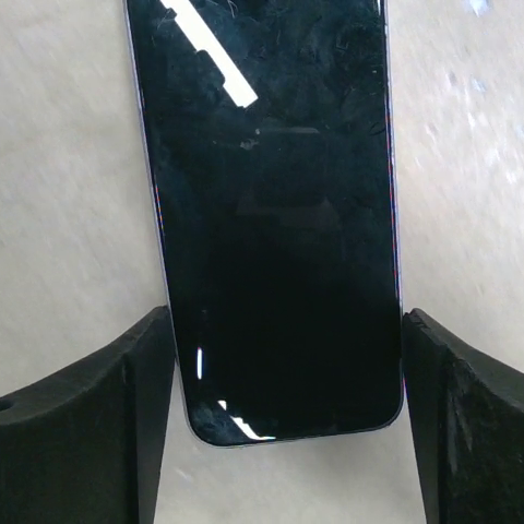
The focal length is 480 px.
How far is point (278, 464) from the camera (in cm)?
16.8
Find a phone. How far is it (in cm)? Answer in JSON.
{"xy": [262, 70], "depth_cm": 13.1}
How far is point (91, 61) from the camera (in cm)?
13.4
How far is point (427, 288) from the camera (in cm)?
15.5
